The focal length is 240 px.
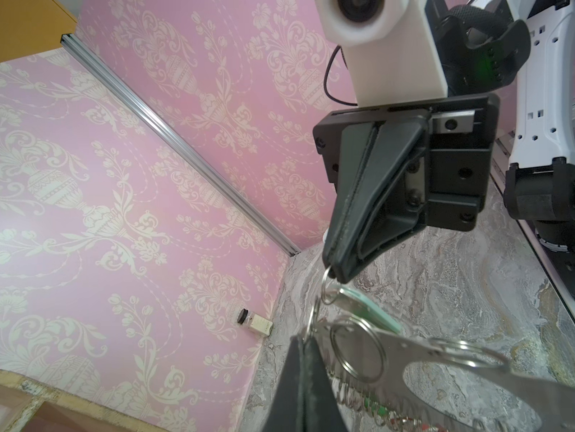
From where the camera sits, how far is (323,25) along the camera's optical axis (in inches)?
4.15

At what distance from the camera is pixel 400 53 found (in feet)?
0.378

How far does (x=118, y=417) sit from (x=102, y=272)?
13.02 inches

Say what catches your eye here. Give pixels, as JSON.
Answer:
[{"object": "keyring", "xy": [560, 396]}, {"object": "keys", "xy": [369, 312]}]

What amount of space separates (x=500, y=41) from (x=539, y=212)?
252 millimetres

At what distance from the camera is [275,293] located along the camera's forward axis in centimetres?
92.1

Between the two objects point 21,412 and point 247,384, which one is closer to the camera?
point 21,412

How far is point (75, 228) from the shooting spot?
0.599 m

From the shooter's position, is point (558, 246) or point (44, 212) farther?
point (44, 212)

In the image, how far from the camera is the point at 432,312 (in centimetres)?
44.4

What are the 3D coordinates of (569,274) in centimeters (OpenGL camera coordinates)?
(40.8, -7.9, -32.2)

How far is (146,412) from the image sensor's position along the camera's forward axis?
56.4 centimetres

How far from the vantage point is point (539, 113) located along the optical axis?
0.996 feet

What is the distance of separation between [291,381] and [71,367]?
0.660m

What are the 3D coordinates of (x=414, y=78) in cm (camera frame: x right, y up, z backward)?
(6.8, 6.9, -12.4)

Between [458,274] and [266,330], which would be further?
[266,330]

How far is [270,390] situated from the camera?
637mm

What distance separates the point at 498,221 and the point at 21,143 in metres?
1.039
